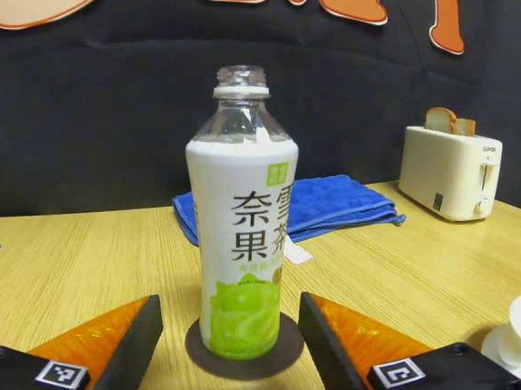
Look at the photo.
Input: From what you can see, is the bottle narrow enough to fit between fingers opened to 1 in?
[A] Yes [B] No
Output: B
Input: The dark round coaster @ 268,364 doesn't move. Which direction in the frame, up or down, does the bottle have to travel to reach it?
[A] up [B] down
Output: B
